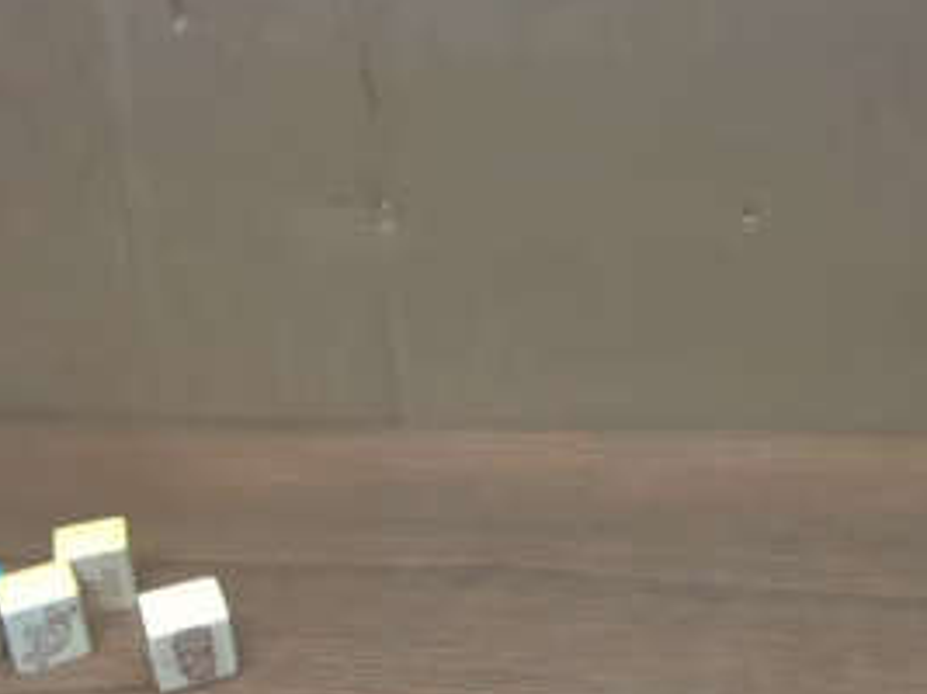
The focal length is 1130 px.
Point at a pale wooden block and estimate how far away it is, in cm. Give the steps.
Position in the image: (189, 615)
Endpoints: (177, 587), (201, 681)
Size in the image = √((201 - 177)² + (681 - 587)²) = 97 px
True size ≈ 3.7 cm
Depth = focal length × true size / size in the image = 1130 × 3.7 / 97 = 43.1 cm
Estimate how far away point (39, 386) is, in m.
0.701
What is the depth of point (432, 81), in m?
0.579
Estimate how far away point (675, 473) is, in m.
0.583
